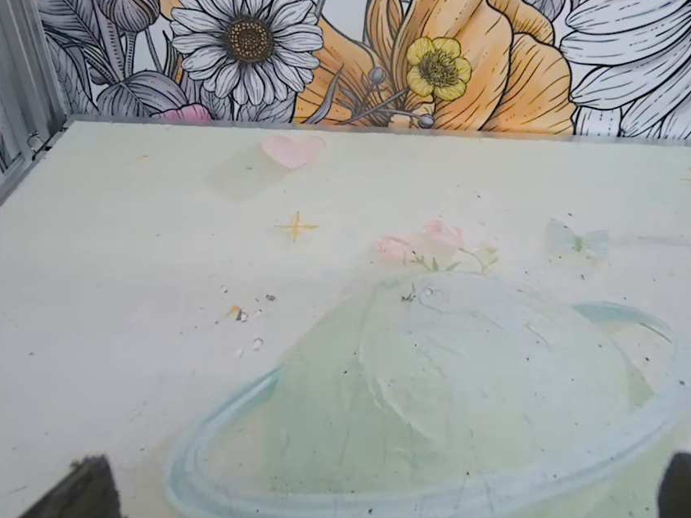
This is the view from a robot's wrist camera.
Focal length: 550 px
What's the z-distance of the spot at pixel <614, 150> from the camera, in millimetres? about 435 millimetres
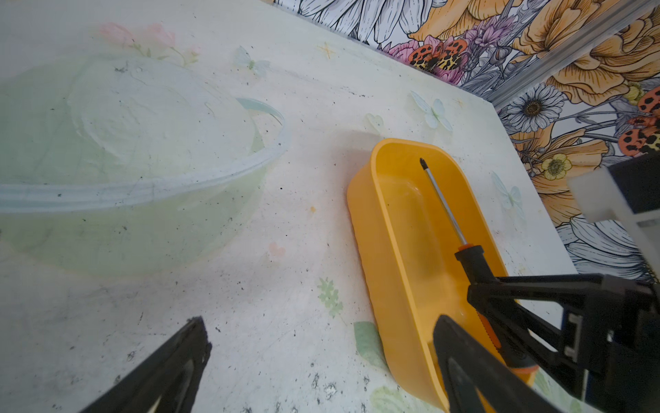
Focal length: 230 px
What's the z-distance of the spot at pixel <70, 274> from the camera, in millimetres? about 144 millimetres
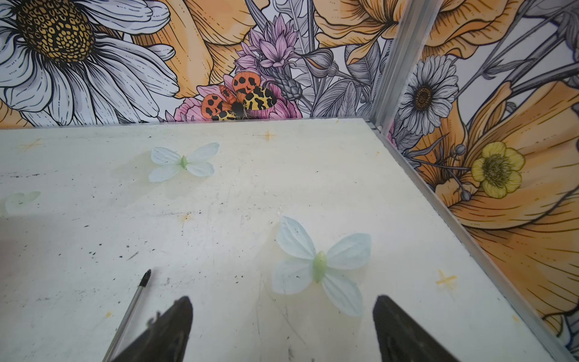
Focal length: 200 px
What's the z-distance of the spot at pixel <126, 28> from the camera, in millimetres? about 317 millimetres
